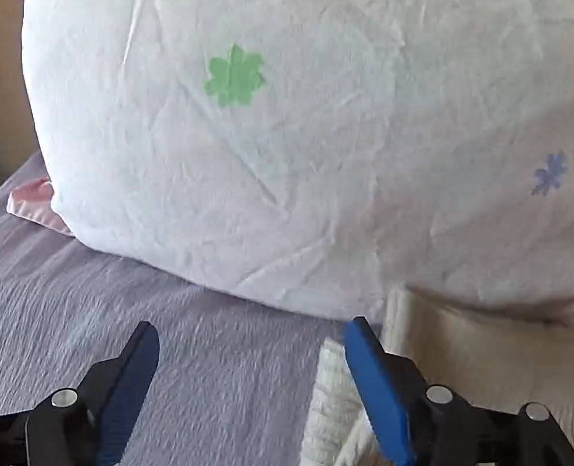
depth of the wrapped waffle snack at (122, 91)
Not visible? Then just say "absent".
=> absent
What's the range from the camera to the spot at pixel (18, 202)?
=> Around 23.8 cm.
